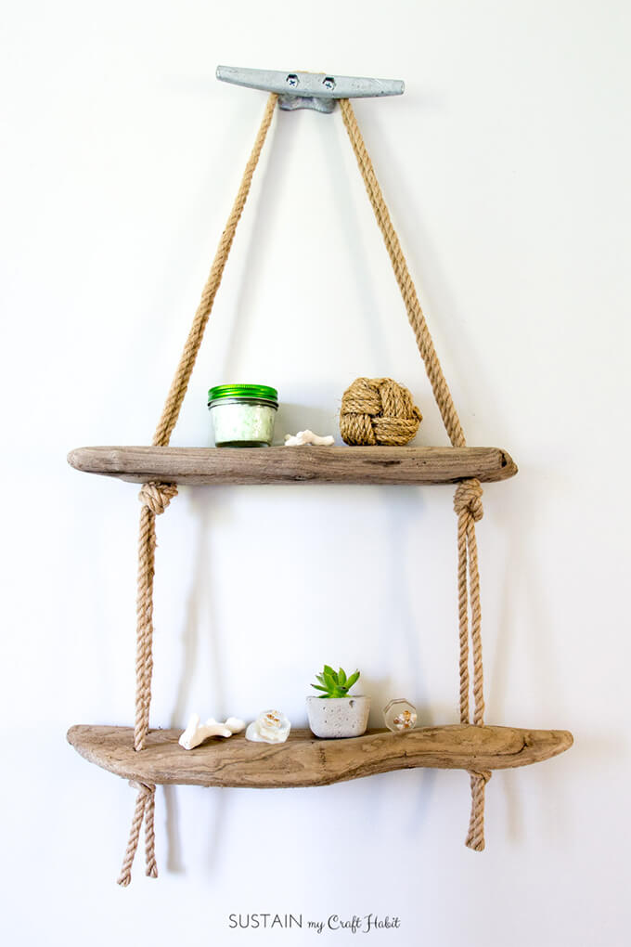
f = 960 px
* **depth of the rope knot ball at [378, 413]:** 99.5 cm
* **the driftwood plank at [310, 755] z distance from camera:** 96.1 cm
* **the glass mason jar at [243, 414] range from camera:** 98.7 cm
